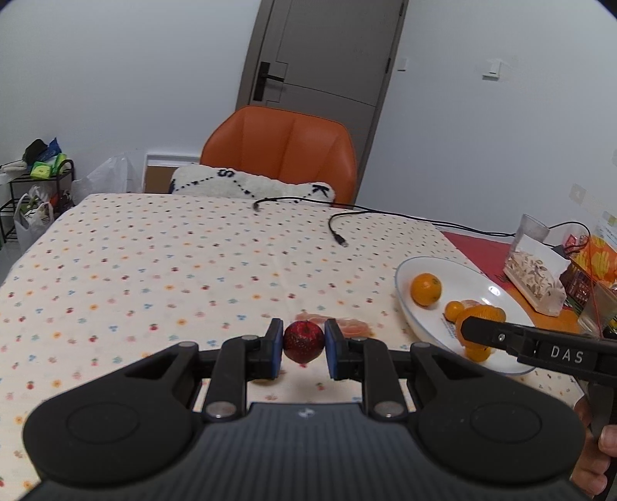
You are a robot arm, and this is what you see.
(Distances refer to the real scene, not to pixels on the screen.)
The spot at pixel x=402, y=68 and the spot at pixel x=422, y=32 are 279mm apart.
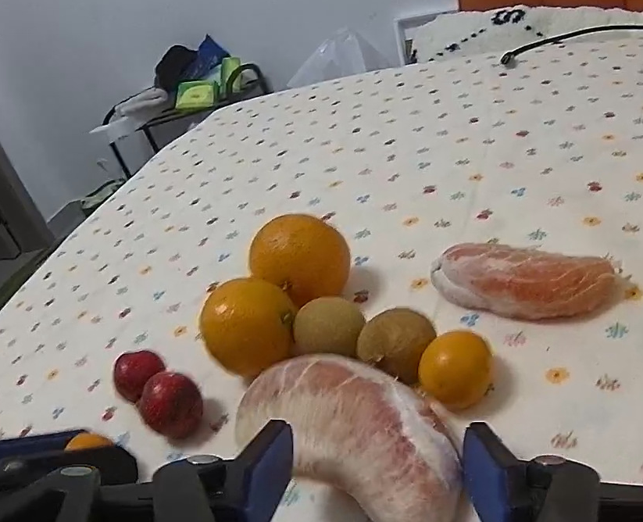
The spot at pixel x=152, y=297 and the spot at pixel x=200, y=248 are 45mm apart.
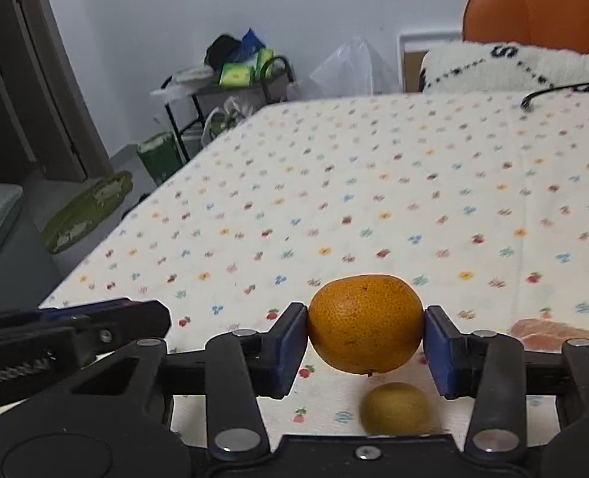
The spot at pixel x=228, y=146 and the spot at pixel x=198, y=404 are 319mm apart.
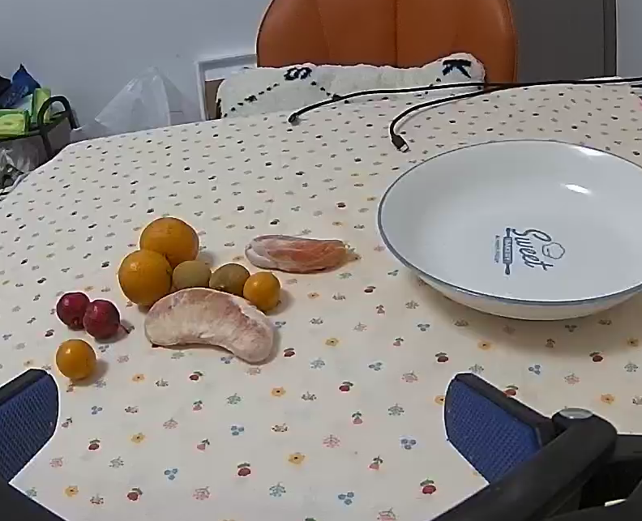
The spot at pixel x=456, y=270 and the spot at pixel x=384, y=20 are 773mm apart.
